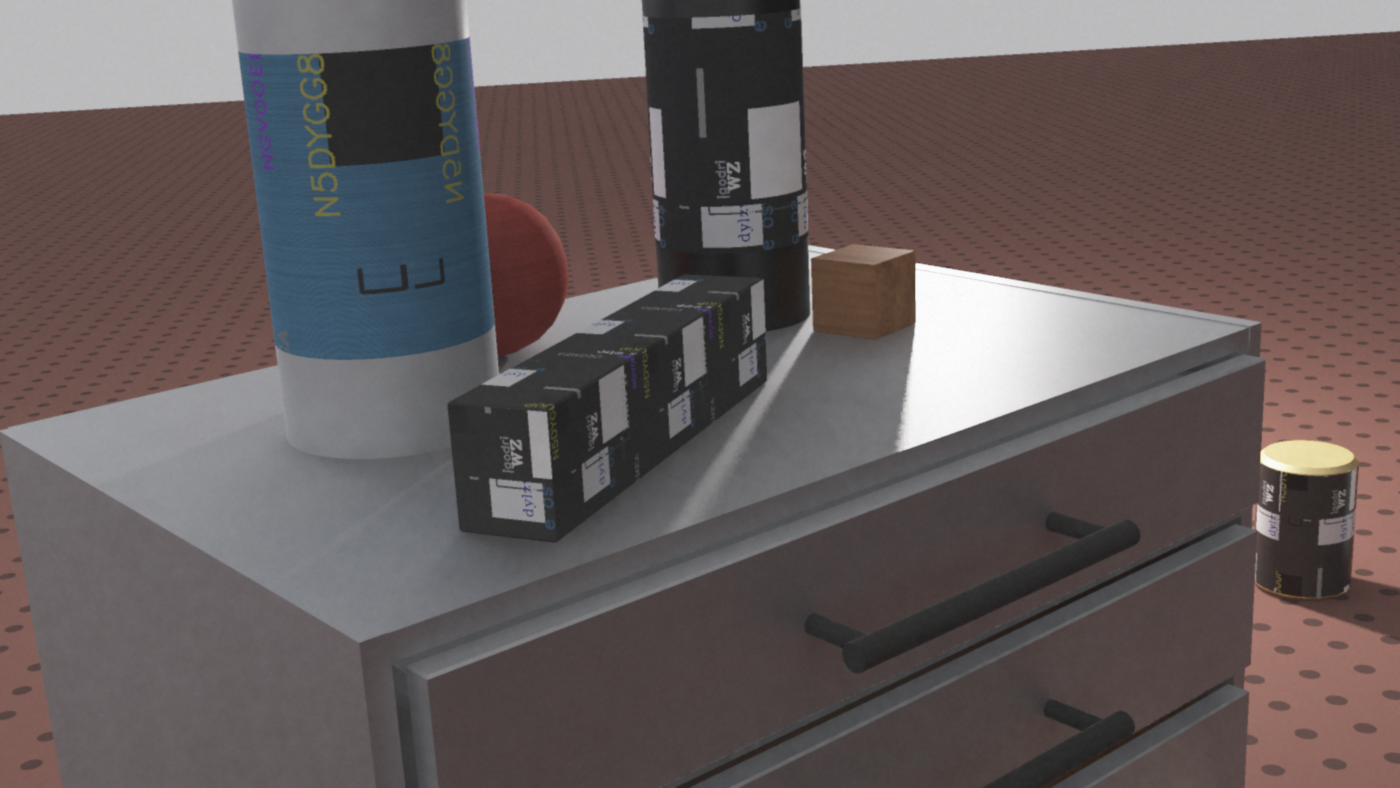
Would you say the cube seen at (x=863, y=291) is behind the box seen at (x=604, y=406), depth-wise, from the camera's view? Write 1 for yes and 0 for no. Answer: 1
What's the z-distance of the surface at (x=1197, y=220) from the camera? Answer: about 275 cm
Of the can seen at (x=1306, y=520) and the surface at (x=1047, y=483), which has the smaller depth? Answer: the surface at (x=1047, y=483)
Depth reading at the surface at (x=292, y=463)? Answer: about 64 cm
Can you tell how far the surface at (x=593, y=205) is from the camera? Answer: about 317 cm
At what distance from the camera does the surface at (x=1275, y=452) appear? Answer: about 130 cm
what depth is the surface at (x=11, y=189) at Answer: about 374 cm
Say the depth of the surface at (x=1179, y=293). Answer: about 227 cm
